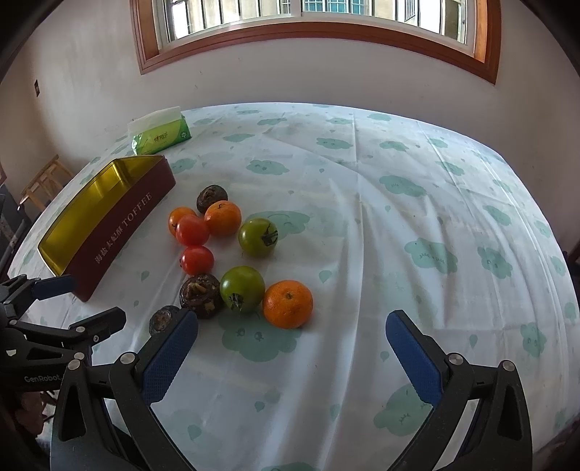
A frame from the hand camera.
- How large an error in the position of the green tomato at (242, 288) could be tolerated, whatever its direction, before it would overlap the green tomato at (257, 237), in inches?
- Around 1.2 inches.
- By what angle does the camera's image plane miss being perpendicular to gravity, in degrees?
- Around 41°.
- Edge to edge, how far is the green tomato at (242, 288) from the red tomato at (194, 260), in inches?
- Around 1.3 inches.
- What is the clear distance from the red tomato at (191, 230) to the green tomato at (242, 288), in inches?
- Around 2.2 inches.
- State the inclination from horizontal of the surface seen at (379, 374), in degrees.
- Around 0°.
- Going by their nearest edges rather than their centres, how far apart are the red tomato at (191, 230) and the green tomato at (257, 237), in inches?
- Around 1.3 inches.
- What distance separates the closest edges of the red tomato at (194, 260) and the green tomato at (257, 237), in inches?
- Around 1.1 inches.
